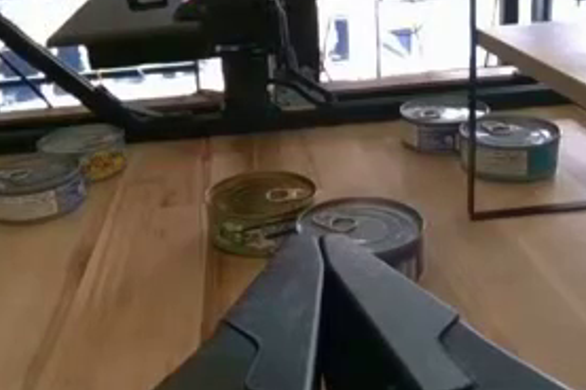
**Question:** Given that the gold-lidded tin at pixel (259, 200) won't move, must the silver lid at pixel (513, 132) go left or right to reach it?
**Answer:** left

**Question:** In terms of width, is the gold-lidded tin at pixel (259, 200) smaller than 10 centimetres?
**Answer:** yes

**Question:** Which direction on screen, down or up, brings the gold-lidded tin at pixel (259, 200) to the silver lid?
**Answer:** up

